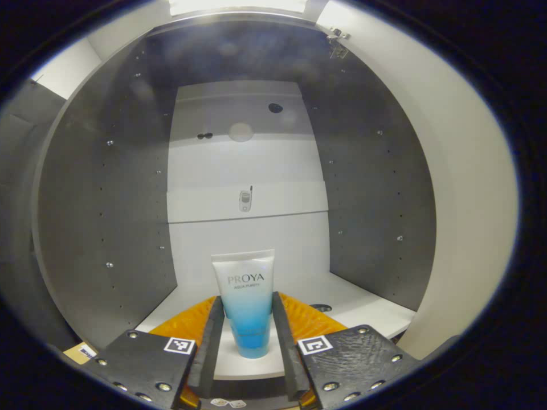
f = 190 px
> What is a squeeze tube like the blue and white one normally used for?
It is normally used to hold and dispense a cream, gel or cleanser.
> How far from the camera would you say the white shelf at x=367, y=310 is, in m? No need to be exact. Just the number.
0.19
> Tell me the distance from the viewpoint to the open cabinet at x=110, y=228. Use m. No need to be exact. Just the number.
0.15
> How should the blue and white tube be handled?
Grip it gently by its sides so that the contents aren't squeezed out.
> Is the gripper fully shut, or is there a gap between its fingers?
There is a gap between its fingers, so the gripper is not fully shut.
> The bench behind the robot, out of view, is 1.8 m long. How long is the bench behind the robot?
The bench behind the robot is 1.8 m long.
> Tell me the distance between the camera and the tube at x=247, y=302. Use m. No need to be exact. Just the number.
0.13
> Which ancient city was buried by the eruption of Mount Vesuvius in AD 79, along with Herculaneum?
Pompeii was buried by the eruption of Mount Vesuvius in AD 79.
